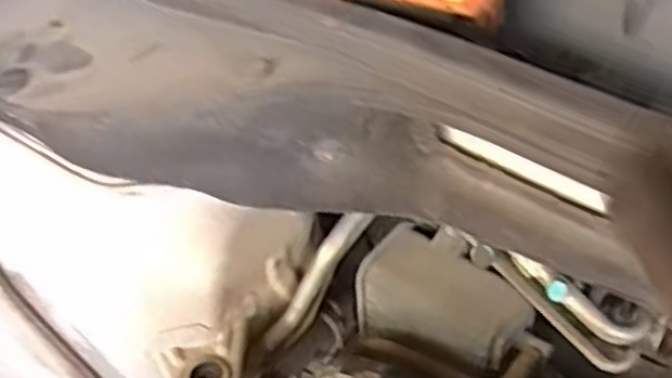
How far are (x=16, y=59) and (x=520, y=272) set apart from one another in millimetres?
393

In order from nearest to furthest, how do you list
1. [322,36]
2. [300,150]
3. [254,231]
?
1. [322,36]
2. [300,150]
3. [254,231]

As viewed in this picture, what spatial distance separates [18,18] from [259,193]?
0.189 m

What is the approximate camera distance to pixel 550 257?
46.8cm

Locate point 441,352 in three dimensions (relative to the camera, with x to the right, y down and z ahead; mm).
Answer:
(89, 138, 654)

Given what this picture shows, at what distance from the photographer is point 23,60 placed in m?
0.480

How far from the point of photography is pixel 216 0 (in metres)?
0.440

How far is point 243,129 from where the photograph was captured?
441 mm

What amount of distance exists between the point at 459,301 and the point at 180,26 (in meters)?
0.371

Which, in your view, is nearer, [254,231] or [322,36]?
[322,36]

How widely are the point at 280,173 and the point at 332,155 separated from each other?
0.115ft

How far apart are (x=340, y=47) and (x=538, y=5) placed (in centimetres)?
9.8

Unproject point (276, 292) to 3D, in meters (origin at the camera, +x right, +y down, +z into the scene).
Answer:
(-0.049, 0.088, 0.665)

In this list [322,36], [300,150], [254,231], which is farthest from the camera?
[254,231]

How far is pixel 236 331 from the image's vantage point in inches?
25.35

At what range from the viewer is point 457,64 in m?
0.360

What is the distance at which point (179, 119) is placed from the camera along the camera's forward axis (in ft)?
1.415

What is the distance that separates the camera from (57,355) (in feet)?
2.206

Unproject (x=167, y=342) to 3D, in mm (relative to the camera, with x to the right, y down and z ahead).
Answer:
(-135, 124, 635)

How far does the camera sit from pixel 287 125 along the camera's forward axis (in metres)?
0.445

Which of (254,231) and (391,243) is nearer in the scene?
(254,231)

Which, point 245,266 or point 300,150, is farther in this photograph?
point 245,266

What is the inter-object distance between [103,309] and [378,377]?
243 millimetres
